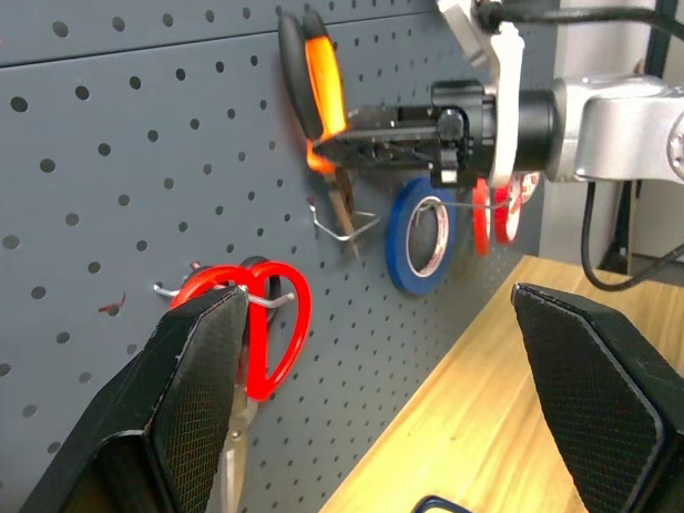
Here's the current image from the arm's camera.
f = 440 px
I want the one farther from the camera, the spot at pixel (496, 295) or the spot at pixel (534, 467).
The spot at pixel (496, 295), by depth.
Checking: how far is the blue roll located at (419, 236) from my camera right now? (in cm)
It's about 42.5 cm away.
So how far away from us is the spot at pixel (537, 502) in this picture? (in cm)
Approximately 37.1 cm.
